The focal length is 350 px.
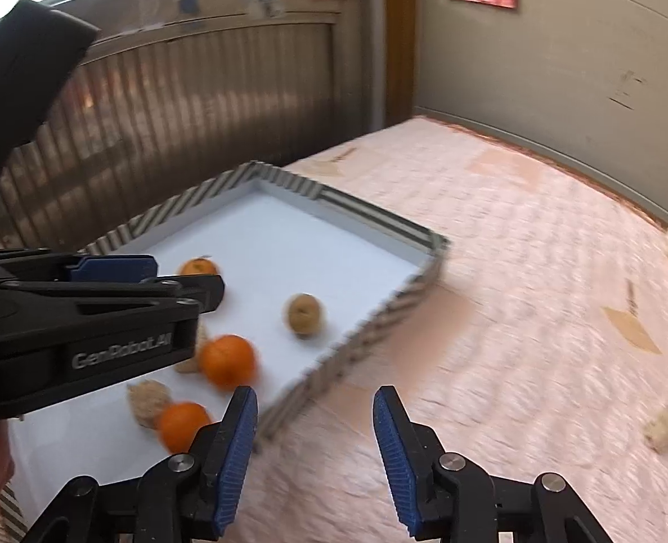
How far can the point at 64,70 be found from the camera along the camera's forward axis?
0.173 feet

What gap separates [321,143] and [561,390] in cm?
61.1

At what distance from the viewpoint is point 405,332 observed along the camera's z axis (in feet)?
0.726

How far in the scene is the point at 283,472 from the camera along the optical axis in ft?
0.493

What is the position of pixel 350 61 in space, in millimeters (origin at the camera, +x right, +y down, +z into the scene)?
(41, -430, 614)

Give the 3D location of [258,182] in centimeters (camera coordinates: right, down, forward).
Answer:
(-7.8, -9.5, 35.4)

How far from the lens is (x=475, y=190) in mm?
387

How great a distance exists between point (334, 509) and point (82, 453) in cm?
15.0

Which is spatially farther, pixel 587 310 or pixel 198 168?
pixel 198 168

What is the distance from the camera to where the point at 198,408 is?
14.7 centimetres

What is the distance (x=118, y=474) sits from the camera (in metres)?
0.138

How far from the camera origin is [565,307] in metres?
0.241

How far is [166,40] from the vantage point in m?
0.341

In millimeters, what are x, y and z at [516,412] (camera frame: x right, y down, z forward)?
(111, 81, 174)

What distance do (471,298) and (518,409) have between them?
0.094 meters

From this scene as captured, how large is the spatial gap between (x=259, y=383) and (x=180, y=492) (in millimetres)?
132

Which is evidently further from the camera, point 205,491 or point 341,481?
point 341,481

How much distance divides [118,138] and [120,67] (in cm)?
9.6

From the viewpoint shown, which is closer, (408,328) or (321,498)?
(321,498)

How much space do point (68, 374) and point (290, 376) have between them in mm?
146

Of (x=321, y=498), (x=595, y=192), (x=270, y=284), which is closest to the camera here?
(x=321, y=498)

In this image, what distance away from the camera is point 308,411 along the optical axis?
17.7cm

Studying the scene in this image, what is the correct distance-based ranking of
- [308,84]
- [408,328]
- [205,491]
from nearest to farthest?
[205,491], [408,328], [308,84]
